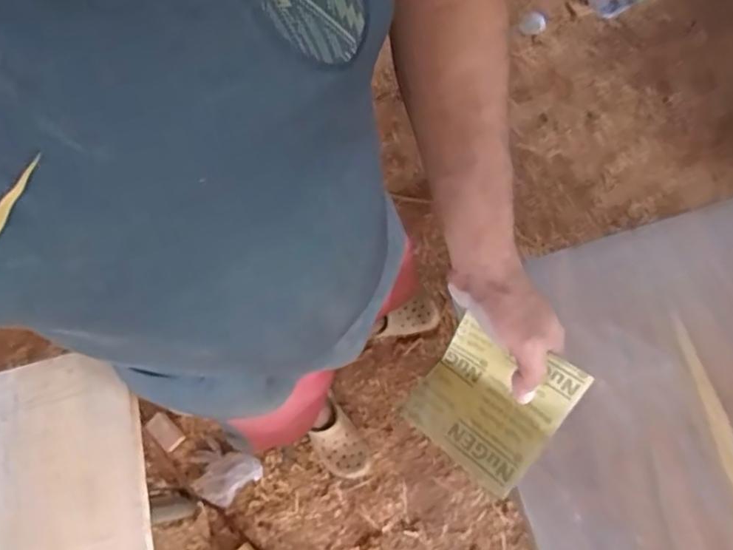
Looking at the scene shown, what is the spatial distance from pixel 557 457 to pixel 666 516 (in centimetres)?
11.8

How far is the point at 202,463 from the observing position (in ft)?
4.555

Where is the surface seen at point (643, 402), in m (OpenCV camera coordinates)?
(0.312, 0.143, 0.625)

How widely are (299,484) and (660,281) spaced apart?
1.005 metres

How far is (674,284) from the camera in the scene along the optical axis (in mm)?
661

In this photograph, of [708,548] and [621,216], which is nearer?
[708,548]

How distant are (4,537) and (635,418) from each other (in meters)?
0.680

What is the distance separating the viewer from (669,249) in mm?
667

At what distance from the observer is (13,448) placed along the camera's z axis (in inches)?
23.36

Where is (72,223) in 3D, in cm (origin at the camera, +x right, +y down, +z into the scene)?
(-11.8, -2.1, 22.2)

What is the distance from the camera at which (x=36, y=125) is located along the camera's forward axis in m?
0.195

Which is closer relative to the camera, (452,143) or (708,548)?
(452,143)

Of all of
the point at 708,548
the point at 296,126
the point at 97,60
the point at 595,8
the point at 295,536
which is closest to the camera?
the point at 97,60

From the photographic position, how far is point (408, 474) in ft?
4.431

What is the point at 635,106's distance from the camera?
5.067ft

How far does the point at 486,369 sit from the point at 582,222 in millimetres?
1080

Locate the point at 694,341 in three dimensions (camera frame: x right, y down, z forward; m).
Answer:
(0.375, 0.076, 0.636)

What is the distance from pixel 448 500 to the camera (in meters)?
1.313

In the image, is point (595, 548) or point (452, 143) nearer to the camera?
point (452, 143)

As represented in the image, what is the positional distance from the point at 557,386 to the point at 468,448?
0.090 meters

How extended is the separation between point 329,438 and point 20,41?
1.272 m

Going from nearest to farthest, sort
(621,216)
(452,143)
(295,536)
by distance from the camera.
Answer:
(452,143)
(295,536)
(621,216)

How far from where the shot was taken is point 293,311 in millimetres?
373
